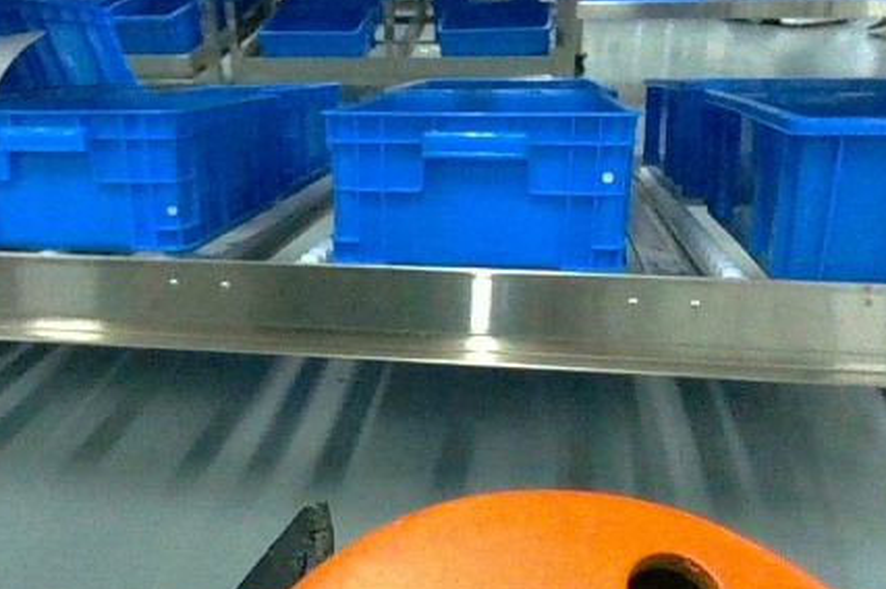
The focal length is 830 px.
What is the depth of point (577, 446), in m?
1.167
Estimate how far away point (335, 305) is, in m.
0.825
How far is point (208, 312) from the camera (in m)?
0.850
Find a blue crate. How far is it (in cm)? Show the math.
Location: (474, 173)
Edge pixels: (335, 167), (629, 178)
Apparent size = sqrt((629 - 335)^2 + (178 - 167)^2) = 294 px
True size: about 29.1 cm
Distance = focal length * true size / apparent size = 830 * 29.1 / 294 = 82.2 cm
